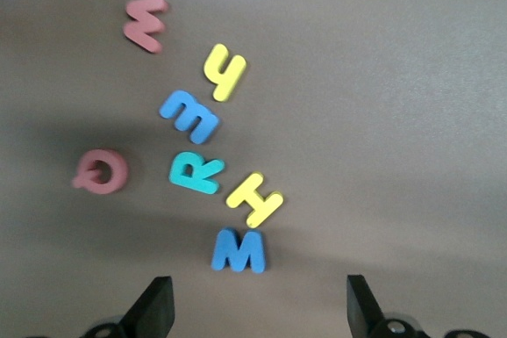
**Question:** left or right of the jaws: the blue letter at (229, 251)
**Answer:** The blue letter at (229, 251)? left.

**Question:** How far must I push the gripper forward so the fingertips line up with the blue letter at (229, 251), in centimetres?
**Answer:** Still 7.9 centimetres.

